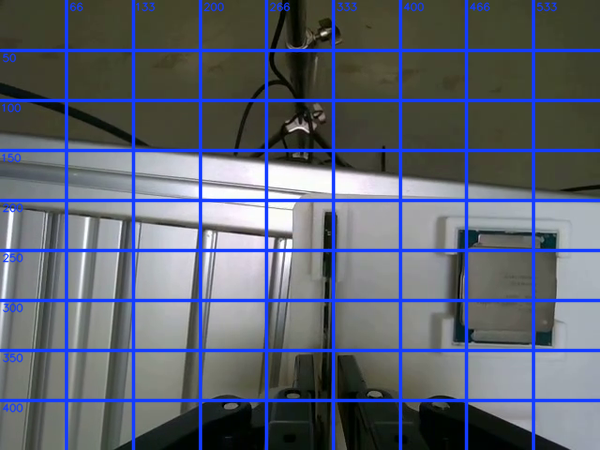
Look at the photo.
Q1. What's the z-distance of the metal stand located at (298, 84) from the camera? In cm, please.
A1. 46.4

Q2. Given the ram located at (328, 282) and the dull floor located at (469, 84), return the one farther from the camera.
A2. dull floor

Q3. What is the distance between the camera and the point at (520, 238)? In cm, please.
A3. 16.7

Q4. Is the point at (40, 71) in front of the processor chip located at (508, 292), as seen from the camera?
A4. no

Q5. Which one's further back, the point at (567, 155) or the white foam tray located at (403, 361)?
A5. point at (567, 155)

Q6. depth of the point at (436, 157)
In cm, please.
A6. 104.1

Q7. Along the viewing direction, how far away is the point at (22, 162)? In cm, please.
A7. 18.9

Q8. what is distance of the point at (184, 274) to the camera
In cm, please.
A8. 19.0

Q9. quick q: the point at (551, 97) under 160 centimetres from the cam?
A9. yes

